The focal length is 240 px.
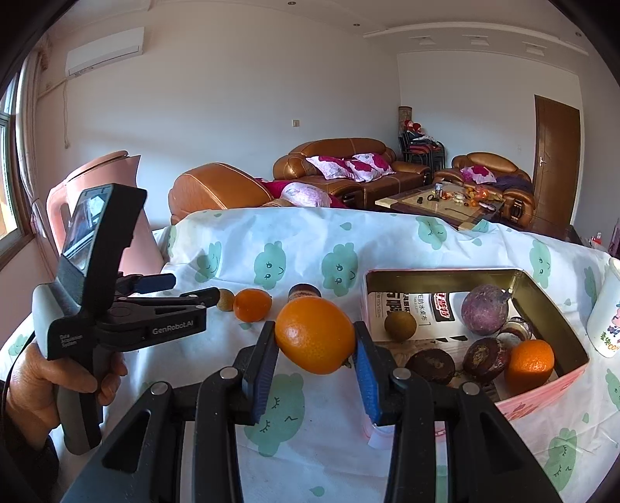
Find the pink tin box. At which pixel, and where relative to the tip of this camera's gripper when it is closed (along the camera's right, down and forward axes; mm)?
(442, 271), offset (130, -32, 87)

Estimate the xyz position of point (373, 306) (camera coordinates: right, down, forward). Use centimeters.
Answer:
(6.1, 4.0, 23.2)

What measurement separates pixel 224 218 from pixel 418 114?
4.683 metres

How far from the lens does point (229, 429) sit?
5.4cm

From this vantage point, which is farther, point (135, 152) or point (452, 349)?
point (135, 152)

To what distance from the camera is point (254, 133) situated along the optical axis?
2248 mm

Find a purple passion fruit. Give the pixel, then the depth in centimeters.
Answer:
(484, 310), 16.8 centimeters

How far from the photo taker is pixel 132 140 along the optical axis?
4.750 feet

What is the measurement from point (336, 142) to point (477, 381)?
308.0 cm

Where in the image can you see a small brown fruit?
(400, 326)

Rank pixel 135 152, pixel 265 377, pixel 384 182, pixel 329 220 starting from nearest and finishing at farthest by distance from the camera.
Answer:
pixel 265 377, pixel 329 220, pixel 135 152, pixel 384 182

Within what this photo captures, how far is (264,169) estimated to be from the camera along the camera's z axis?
249.3 cm

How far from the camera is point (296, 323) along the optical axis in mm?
110

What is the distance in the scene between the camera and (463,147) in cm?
313.8

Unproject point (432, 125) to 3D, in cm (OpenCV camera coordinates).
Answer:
(217.8, -257.6, 336.6)

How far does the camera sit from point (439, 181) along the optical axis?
290.9 cm

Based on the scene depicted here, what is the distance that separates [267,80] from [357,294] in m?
2.838

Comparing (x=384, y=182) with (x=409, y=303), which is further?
(x=384, y=182)

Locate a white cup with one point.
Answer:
(605,310)

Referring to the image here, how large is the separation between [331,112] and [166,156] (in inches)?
86.01

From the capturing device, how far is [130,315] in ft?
0.376
